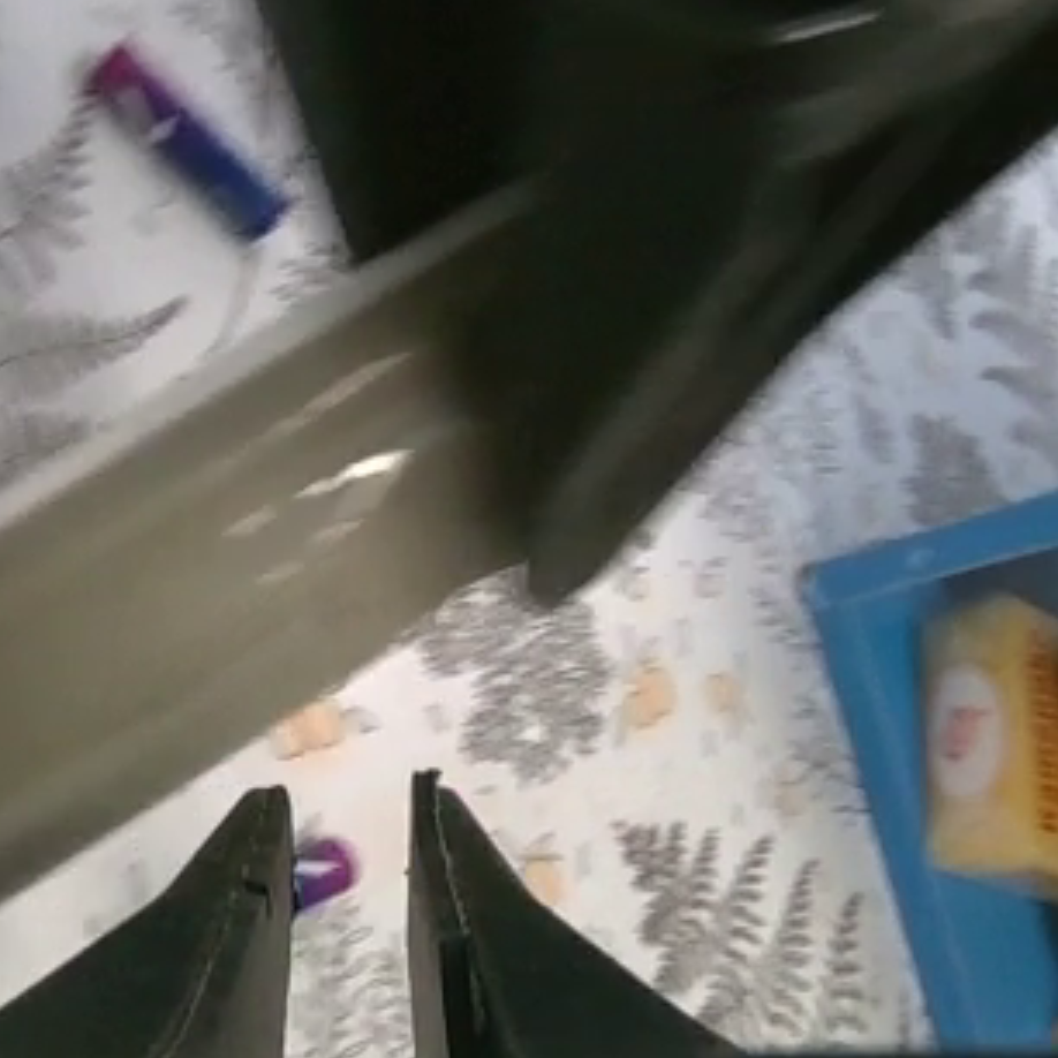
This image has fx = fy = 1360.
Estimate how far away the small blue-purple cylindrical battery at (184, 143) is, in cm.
24.2
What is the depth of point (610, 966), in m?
0.095
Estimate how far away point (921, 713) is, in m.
0.351
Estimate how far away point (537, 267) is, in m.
0.108
